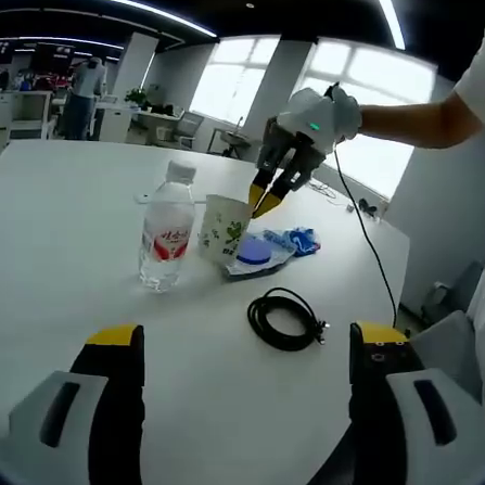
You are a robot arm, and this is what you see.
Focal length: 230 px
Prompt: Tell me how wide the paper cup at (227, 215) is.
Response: around 5.2 cm

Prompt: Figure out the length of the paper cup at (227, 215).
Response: around 8.2 cm

